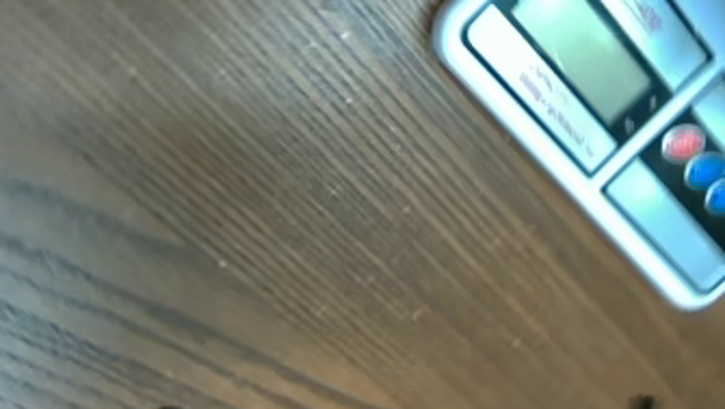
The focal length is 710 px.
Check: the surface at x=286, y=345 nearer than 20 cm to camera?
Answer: nope
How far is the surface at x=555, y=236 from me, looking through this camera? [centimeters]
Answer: 24.9 cm
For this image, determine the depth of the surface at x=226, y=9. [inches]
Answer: 8.0 in
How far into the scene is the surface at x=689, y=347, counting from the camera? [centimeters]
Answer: 27.9 cm
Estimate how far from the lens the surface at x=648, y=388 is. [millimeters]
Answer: 280 mm
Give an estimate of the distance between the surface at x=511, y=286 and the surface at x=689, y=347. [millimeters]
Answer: 90 mm
